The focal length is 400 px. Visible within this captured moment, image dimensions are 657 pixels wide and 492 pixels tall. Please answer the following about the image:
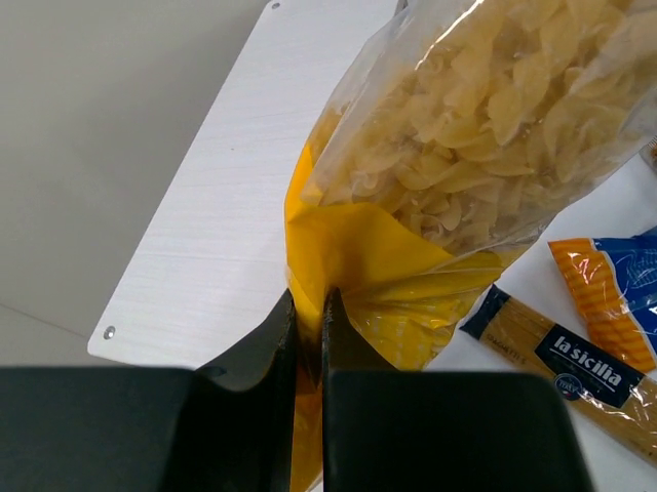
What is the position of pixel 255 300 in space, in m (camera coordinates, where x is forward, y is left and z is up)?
(0.300, 0.055, -0.038)

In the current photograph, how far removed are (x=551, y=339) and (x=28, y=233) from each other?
67.2 cm

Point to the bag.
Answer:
[484,123]

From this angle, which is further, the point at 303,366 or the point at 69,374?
the point at 303,366

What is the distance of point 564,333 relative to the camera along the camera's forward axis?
1.663 feet

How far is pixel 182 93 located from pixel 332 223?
20.13 inches

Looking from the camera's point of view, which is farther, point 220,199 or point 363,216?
point 220,199

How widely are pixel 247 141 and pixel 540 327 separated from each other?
430mm

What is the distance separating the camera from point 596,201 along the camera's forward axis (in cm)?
60.7

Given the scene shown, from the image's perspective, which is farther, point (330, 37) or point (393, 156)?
point (330, 37)

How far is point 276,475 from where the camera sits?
7.4cm

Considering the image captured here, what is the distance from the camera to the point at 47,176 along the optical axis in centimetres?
48.4

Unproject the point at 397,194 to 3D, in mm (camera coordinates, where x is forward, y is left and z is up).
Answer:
(126, -22, 17)

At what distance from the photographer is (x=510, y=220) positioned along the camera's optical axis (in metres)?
0.140

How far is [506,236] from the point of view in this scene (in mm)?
144

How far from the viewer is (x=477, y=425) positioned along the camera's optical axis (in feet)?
0.102

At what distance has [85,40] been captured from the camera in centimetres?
44.8

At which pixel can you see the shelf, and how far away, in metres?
(221, 220), 0.360 metres

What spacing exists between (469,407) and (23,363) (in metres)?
0.551
